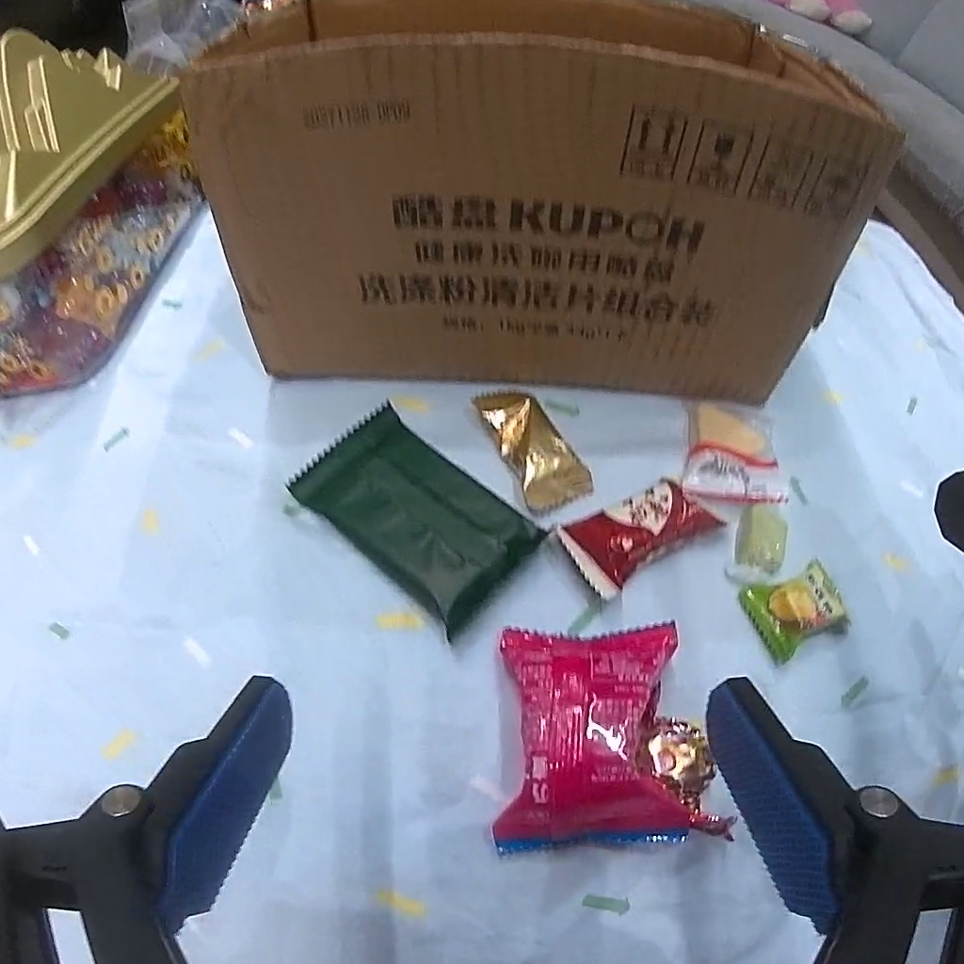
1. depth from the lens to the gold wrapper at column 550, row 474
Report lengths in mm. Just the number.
217
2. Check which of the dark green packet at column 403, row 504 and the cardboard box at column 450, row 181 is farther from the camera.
dark green packet
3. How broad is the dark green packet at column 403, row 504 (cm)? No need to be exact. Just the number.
5
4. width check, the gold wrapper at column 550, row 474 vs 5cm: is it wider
No.
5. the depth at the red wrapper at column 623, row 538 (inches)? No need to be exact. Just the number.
8
